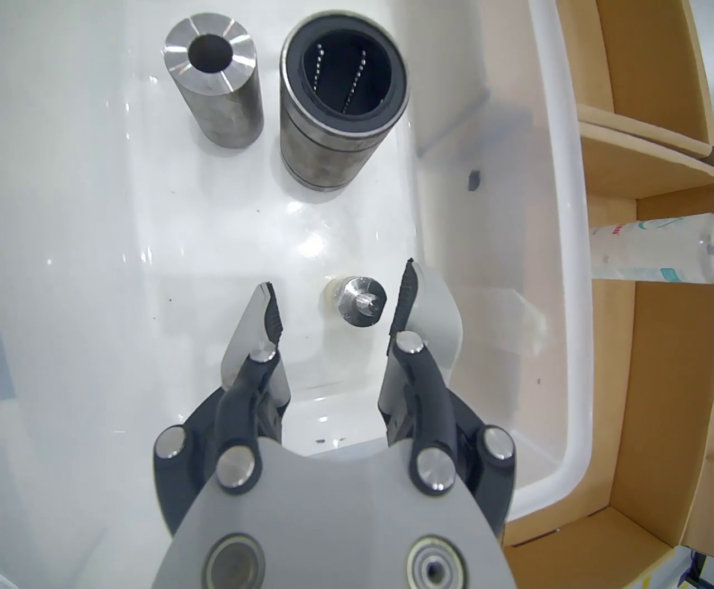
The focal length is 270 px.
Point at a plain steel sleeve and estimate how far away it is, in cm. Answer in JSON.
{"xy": [213, 83], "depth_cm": 10.8}
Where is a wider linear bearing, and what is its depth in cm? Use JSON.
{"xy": [340, 101], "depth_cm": 13.0}
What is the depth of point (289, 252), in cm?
16.6
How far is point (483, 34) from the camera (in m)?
0.109
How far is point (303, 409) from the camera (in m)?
0.172
